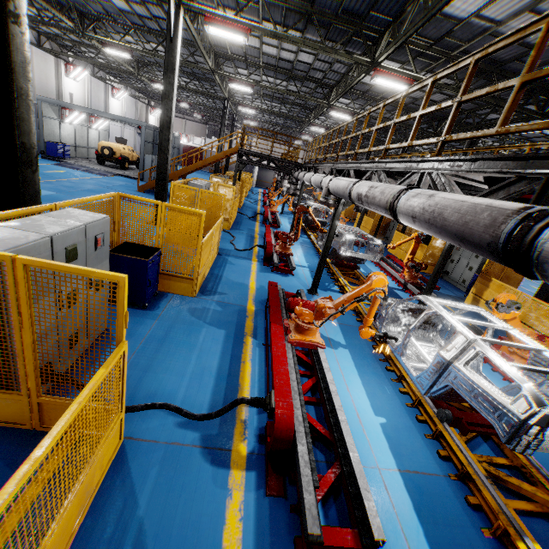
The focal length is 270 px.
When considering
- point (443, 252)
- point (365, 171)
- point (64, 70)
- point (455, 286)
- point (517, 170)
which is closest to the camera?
point (517, 170)

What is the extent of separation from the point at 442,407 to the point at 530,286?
2101 cm

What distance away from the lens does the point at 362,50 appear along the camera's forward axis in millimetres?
12203

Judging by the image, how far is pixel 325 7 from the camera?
9.83m

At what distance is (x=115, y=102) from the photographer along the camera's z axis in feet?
112

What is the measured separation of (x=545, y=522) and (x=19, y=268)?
23.1 ft

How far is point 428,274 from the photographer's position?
15797 millimetres

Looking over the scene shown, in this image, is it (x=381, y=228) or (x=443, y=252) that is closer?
(x=443, y=252)

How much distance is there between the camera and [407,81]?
35.6 ft

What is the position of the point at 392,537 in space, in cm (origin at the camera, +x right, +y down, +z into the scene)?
(135, 301, 314)

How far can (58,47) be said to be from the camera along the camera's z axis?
24.0 metres

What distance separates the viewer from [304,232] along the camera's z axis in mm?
18641

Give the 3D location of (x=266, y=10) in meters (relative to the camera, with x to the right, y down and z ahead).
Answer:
(-0.30, -9.63, 10.02)

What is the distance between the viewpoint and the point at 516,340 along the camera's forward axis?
6609mm

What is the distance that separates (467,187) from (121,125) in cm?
4312

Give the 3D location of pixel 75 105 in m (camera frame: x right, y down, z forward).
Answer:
(-15.33, -12.95, 21.09)

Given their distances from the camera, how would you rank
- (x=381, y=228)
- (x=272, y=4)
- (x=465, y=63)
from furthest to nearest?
1. (x=381, y=228)
2. (x=272, y=4)
3. (x=465, y=63)

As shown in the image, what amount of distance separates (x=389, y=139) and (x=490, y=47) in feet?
7.79

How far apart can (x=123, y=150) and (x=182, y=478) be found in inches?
1141

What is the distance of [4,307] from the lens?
284 cm

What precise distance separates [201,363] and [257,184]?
152 feet

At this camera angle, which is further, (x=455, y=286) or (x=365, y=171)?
(x=455, y=286)

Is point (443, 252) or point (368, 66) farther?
point (368, 66)
